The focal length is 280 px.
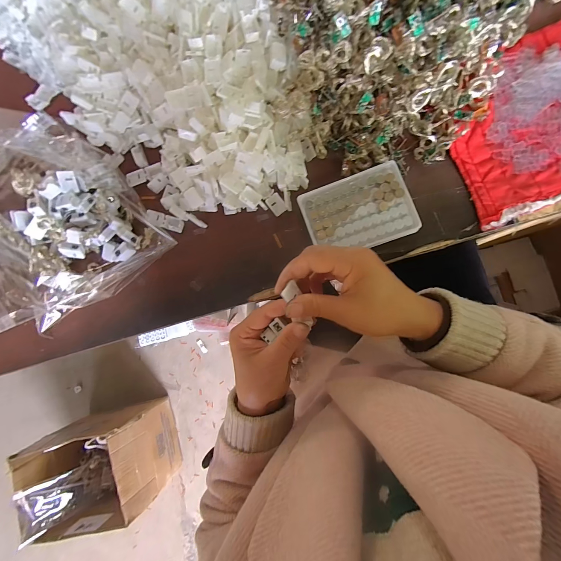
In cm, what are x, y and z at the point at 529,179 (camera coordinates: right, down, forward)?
(30.6, -12.5, 34.1)

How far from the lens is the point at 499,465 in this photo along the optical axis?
0.157 m

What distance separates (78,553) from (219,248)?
59.21 inches

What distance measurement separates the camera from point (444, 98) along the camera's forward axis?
339 millimetres

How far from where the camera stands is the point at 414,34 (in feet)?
0.946

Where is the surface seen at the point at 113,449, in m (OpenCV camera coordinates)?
(-0.496, 0.502, 0.822)

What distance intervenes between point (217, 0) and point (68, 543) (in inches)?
69.67

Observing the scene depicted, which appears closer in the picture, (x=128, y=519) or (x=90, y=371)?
(x=128, y=519)

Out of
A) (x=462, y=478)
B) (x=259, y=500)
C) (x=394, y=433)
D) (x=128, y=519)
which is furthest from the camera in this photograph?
(x=128, y=519)

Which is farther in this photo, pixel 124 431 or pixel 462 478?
pixel 124 431

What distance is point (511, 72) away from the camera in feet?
1.149

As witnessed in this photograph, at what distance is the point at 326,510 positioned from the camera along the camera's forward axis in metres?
0.196

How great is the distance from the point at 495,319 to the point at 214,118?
381 mm

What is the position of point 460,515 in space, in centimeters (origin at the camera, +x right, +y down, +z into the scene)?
(9.5, 12.4, 14.6)

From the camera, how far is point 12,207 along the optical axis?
14.80 inches

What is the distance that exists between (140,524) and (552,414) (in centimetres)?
147.4

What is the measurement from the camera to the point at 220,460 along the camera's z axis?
0.319 meters

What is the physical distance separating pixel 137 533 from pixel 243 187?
1425mm

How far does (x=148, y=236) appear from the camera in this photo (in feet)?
1.260

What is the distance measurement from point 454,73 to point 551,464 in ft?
1.232

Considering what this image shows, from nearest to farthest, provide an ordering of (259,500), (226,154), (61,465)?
(259,500) < (226,154) < (61,465)

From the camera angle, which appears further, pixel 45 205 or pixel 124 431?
pixel 124 431

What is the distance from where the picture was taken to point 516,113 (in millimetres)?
345
